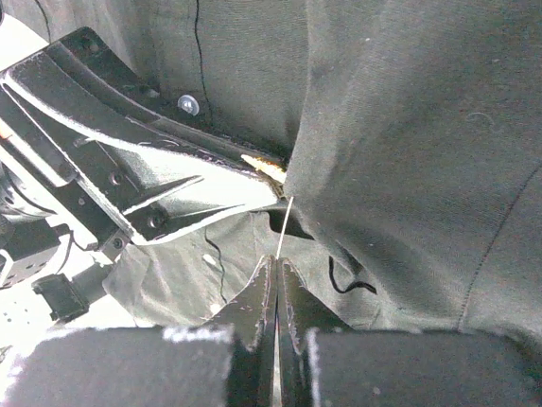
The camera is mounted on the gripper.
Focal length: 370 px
Question: Estimate depth: point <109, 233>.
Answer: 7.6in

Question: Checking: how far is point <76, 51> from my camera right now?
Answer: 6.8in

Question: What's farther from the viewpoint: point <53, 97> or point <496, 323>?
Answer: Point <53, 97>

Question: How far are point <496, 323> and point <76, 51> from each other?
Answer: 8.2in

Question: Does point <363, 236> appear closer to the camera than point <502, 6> in this picture?
Answer: No

Question: quick q: point <451, 113> under 8in from the cam?
Answer: Yes

Question: Could you tell me how far apart point <451, 113> and point <109, 233> really are?
Answer: 6.6in

